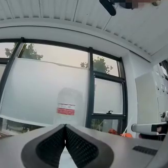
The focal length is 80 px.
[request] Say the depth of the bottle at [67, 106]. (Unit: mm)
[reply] 668
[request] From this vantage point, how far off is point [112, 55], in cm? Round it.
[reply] 203
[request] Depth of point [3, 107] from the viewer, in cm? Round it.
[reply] 81
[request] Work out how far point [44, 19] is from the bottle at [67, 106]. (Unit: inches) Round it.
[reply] 67
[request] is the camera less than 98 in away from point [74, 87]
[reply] Yes
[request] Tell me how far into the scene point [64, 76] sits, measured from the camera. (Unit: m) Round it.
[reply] 1.39
